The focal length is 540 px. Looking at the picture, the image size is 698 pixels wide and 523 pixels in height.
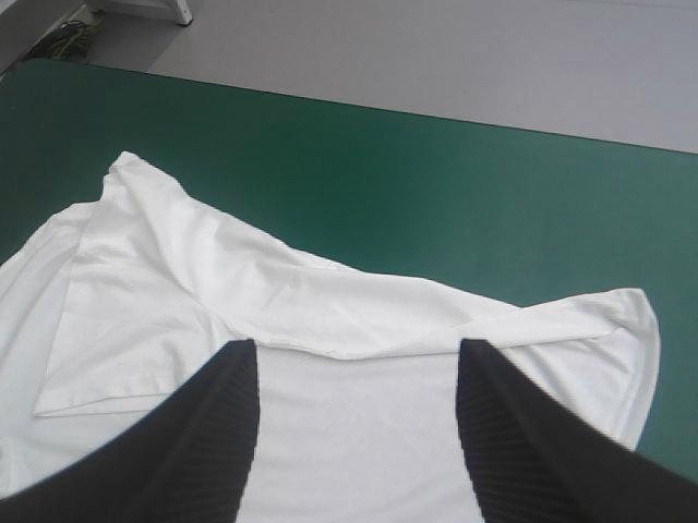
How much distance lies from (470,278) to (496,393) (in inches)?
19.17

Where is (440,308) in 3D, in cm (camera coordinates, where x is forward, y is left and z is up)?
(54.8, -9.4, -7.4)

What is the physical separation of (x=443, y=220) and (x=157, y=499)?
0.573 metres

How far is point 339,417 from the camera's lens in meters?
0.495

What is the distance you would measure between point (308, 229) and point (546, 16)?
1.912m

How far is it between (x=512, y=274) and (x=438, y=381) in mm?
143

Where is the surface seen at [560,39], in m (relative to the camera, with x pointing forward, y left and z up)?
(2.029, -0.793, 0.735)

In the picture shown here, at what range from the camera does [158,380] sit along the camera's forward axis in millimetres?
540

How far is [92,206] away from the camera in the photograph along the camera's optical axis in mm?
692

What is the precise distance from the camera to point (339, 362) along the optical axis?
527mm

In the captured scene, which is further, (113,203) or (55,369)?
(113,203)

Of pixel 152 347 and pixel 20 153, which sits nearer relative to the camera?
pixel 152 347

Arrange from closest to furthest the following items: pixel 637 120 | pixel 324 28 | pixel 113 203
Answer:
pixel 113 203 → pixel 637 120 → pixel 324 28

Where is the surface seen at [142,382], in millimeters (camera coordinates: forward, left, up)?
(540, 204, -146)

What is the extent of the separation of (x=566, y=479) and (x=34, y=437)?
1.914ft

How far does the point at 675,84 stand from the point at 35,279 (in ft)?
6.356

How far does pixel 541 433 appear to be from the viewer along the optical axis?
80 millimetres

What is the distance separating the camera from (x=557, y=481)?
0.068 metres

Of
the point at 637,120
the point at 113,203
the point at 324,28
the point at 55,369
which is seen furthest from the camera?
the point at 324,28

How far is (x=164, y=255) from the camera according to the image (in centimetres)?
61.6

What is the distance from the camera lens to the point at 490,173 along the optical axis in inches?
25.76

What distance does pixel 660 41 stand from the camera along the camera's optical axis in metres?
1.945

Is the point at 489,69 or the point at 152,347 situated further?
the point at 489,69
